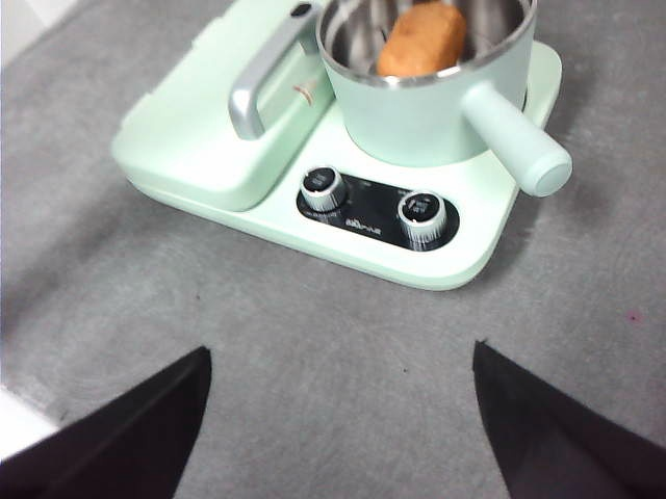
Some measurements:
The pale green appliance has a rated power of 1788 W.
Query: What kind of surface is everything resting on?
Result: A plain grey surface
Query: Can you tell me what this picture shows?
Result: A pale green electric cooker with two control knobs holds a pot with an orange-brown, potato-like item inside, with two dark gripper fingers visible at the bottom.
Query: Looking at this photo, would you say the surface at [401, 200] is nearer to the camera than the surface at [183, 150]? Write 1 for yes and 0 for no.
Result: 1
Query: The surface at [77, 147] or the point @ [427, 99], farther from camera?
Result: the surface at [77, 147]
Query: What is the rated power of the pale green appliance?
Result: Its rated power is 1788 W.
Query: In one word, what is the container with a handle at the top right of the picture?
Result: Pot
